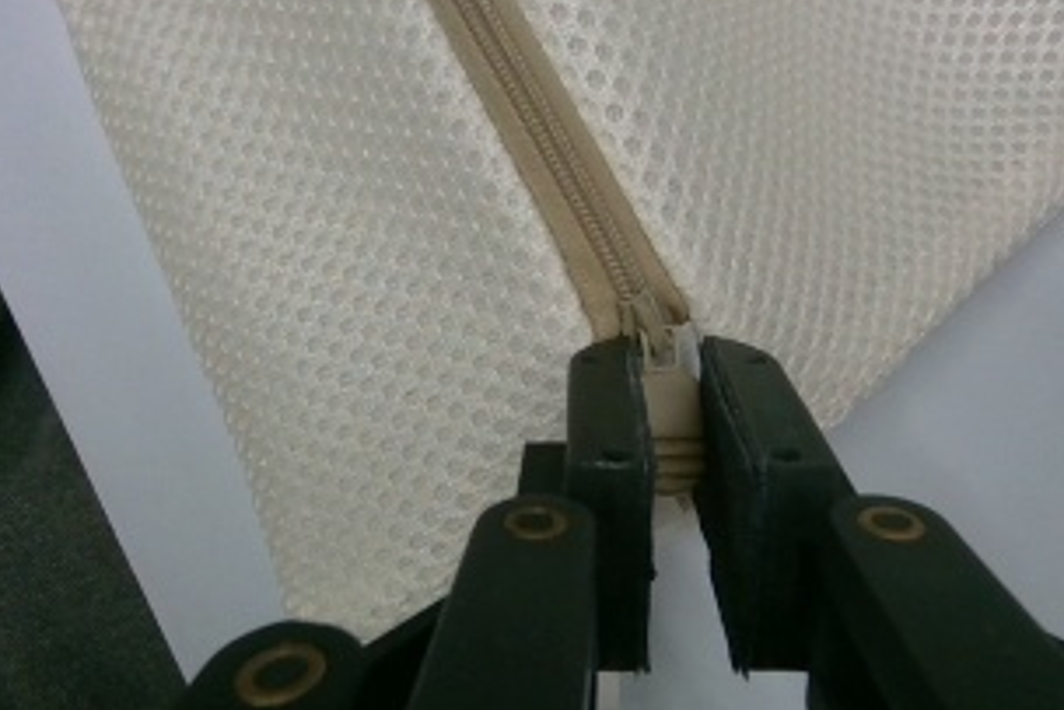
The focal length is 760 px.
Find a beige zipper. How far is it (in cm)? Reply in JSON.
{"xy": [631, 295], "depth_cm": 10.0}
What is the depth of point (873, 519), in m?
0.069
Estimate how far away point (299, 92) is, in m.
0.113
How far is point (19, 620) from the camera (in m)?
0.178
